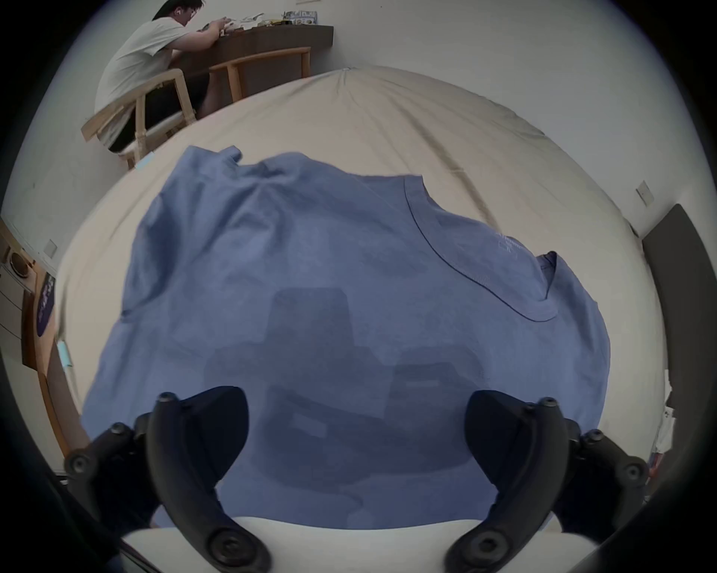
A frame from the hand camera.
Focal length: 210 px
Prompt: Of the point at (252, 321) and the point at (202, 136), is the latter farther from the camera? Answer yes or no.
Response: yes

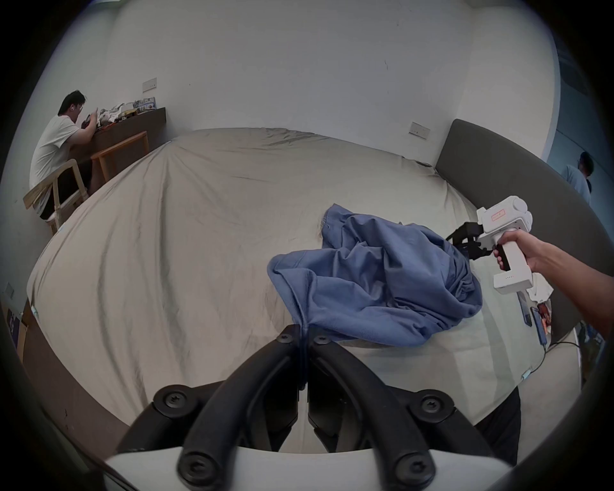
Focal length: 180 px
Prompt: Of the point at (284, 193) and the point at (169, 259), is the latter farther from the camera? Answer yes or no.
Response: no

